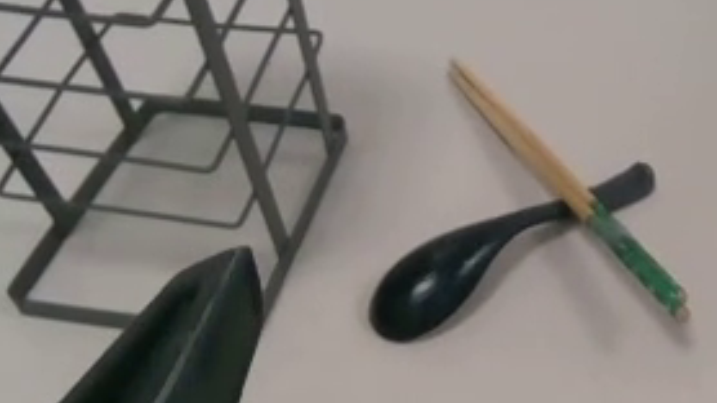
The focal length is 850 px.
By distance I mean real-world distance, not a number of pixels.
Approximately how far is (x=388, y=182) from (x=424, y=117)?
0.193 ft

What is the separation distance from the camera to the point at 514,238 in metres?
0.414

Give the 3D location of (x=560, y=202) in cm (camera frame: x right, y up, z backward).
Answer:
(10.1, 0.0, -41.5)

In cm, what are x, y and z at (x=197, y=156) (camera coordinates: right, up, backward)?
(-8.4, 2.2, -48.3)

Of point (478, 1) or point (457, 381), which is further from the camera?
point (478, 1)

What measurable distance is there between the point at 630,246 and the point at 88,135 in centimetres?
30.5

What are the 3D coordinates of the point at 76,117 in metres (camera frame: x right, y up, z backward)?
(-0.155, 0.045, -0.520)

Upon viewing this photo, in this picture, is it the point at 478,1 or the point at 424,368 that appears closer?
the point at 424,368

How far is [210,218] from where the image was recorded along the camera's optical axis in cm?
44.6

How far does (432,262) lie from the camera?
37.9 cm

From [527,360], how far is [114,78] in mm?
268

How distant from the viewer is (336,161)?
0.472 metres

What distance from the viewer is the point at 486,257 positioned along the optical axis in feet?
1.254

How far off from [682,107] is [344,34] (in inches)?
8.66

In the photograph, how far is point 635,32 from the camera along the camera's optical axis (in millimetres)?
547

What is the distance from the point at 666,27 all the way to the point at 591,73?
78mm

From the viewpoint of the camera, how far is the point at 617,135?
47.1 centimetres

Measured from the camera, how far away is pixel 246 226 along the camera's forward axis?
1.445ft

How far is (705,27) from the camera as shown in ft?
1.794

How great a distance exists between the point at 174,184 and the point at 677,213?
0.262 m
